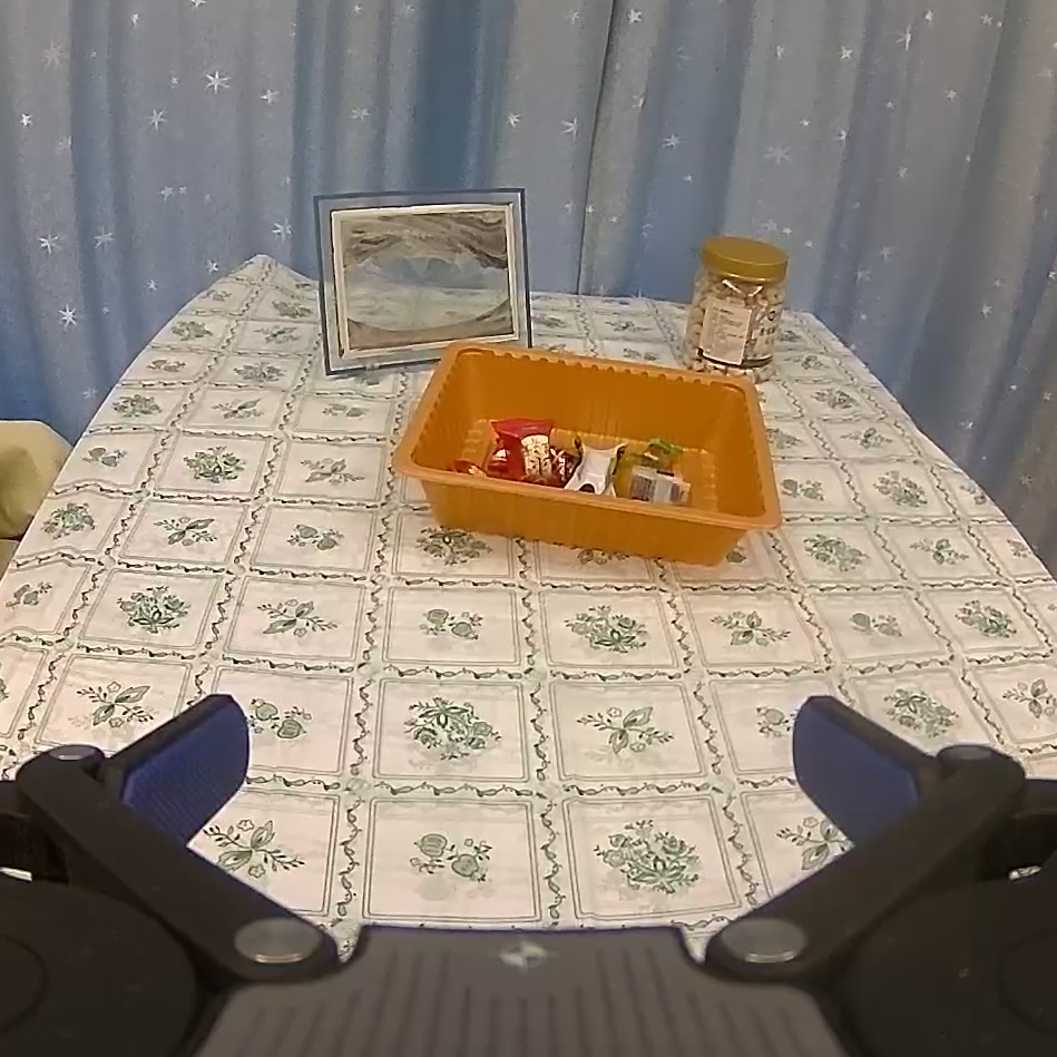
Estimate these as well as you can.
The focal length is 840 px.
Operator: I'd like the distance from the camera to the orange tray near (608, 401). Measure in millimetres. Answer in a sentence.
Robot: The orange tray near (608, 401) appears at a camera distance of 723 mm.
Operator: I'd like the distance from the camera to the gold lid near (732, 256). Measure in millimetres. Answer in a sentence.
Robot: The gold lid near (732, 256) appears at a camera distance of 812 mm.
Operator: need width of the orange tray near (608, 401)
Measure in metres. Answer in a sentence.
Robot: The orange tray near (608, 401) is approximately 0.273 m in width.
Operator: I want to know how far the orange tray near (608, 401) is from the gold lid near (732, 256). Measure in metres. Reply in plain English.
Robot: Straight-line distance, the orange tray near (608, 401) to the gold lid near (732, 256): 0.233 m.
